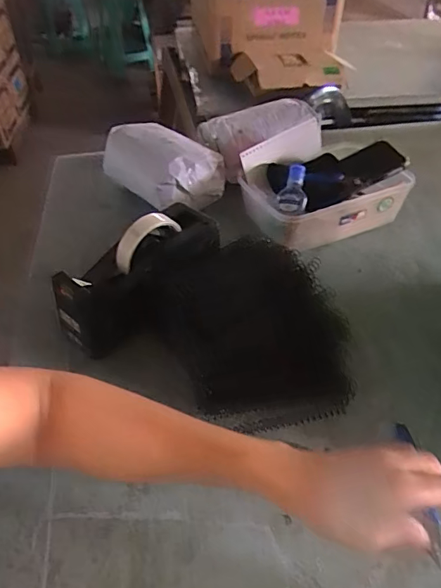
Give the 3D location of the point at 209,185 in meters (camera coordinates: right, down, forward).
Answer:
(-0.018, -0.174, 0.733)

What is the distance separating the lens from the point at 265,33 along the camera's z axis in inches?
63.67

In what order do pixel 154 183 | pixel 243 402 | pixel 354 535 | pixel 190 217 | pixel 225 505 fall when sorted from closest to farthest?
pixel 354 535 < pixel 225 505 < pixel 243 402 < pixel 190 217 < pixel 154 183

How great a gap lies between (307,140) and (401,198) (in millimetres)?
173

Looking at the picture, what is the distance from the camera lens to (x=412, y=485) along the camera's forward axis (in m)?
0.308

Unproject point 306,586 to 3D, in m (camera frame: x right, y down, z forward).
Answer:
(0.066, 0.226, 0.355)

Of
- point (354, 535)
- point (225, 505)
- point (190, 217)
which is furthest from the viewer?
point (190, 217)

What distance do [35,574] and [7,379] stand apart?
6.59 inches

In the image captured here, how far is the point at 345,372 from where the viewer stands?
1.591ft

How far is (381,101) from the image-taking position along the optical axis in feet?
5.060

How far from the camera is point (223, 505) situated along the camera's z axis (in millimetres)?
398

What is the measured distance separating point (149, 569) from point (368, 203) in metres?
0.525

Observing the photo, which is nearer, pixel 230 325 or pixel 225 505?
pixel 225 505

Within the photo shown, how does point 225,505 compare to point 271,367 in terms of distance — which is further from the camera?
point 271,367

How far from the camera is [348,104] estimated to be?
1.551m

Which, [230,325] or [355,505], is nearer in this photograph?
[355,505]

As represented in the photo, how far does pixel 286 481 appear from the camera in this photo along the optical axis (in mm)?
311

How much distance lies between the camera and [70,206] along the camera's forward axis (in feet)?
3.227

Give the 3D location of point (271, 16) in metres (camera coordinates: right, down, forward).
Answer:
(0.180, -0.982, 1.620)

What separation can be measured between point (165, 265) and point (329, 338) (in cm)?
20.2

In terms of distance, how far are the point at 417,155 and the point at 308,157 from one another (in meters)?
0.275

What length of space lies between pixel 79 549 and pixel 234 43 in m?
1.776

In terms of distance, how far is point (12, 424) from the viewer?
1.037ft
